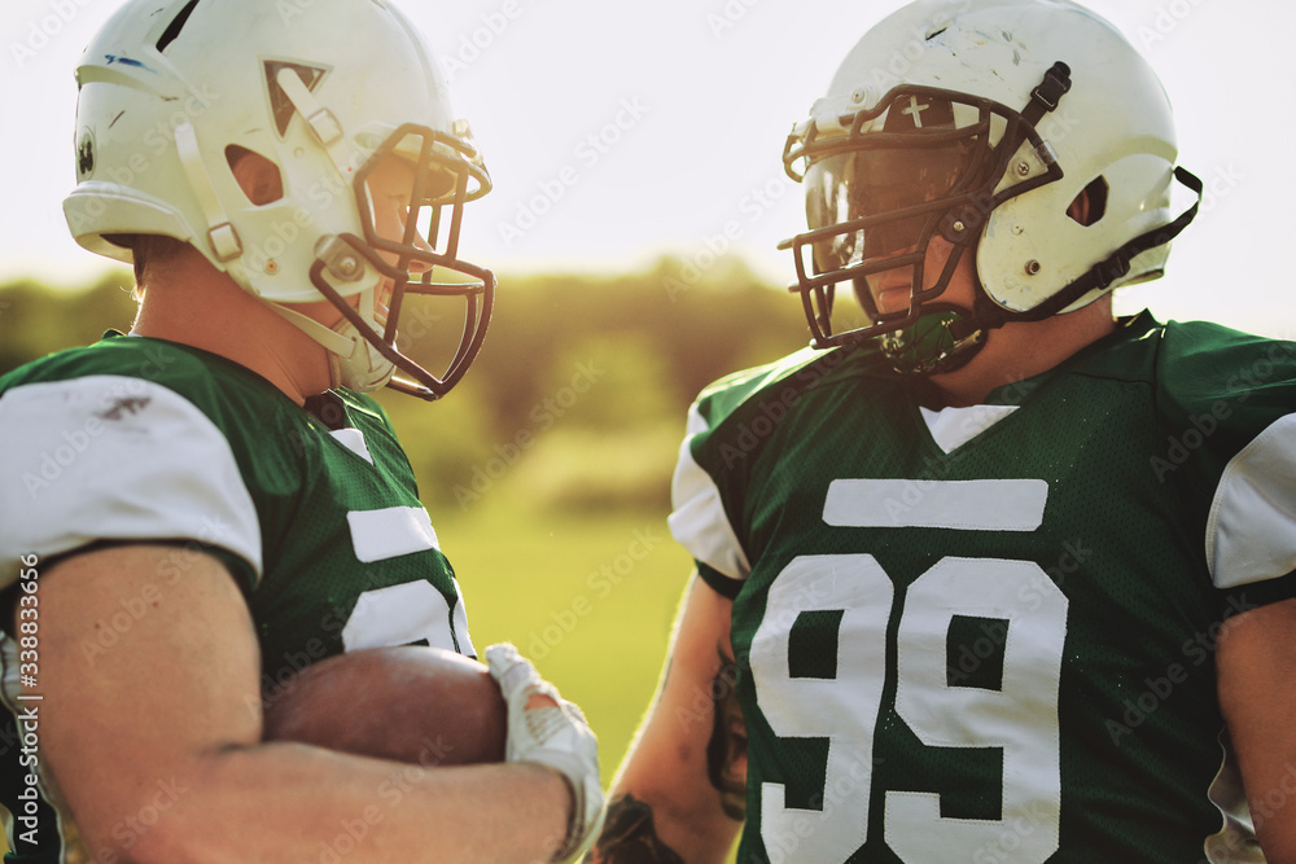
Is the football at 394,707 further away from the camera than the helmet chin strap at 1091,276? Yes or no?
No

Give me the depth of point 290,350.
136 cm, roughly.

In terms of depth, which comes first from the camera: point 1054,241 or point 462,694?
Point 462,694 is nearer the lens.

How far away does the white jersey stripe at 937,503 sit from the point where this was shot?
I'd estimate 143 cm.

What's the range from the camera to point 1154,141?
The depth is 152 cm.

